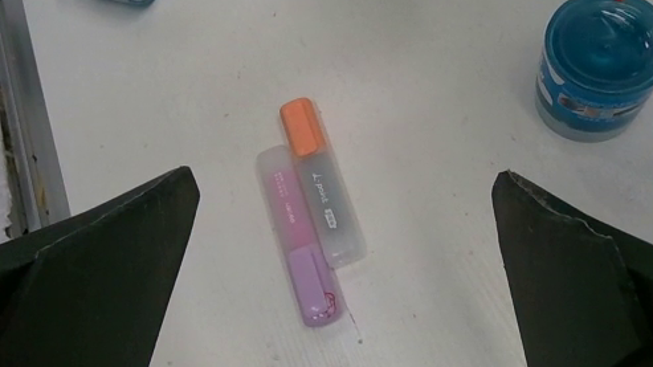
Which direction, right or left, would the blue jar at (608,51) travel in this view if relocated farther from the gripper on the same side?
right
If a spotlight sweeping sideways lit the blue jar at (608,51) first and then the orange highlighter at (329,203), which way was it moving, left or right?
left
